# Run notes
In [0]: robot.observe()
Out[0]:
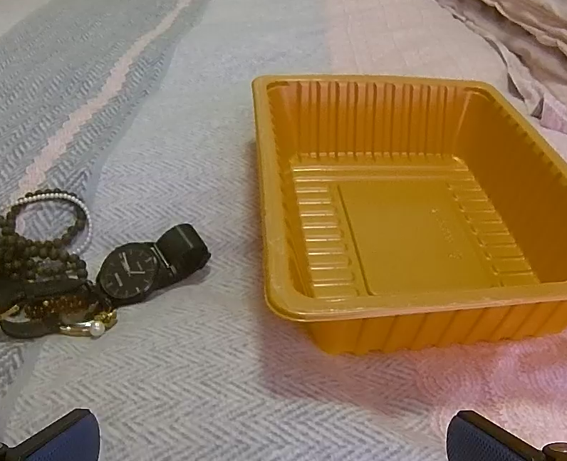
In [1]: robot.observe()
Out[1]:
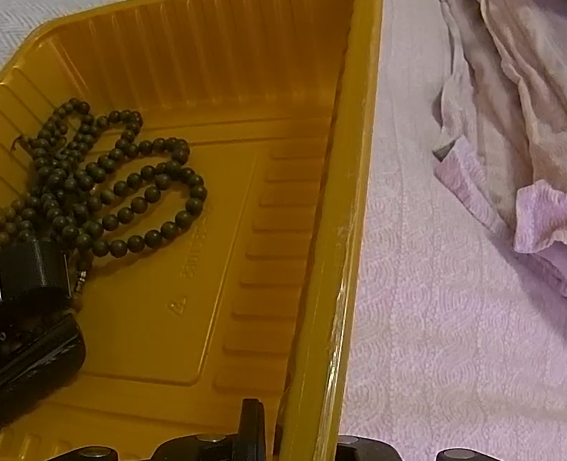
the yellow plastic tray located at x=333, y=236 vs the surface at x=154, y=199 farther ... The surface at x=154, y=199.
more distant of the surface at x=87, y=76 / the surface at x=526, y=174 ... The surface at x=526, y=174.
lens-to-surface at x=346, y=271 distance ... 13 centimetres.
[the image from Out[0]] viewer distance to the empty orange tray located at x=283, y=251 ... 25 centimetres.
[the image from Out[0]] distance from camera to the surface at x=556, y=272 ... 31 centimetres.
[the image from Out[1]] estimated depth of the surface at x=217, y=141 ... 27 centimetres.
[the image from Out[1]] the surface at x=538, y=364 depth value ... 34 centimetres.
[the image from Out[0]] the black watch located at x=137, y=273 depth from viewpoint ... 33 centimetres.
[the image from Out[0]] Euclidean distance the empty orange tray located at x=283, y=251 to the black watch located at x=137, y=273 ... 12 centimetres.
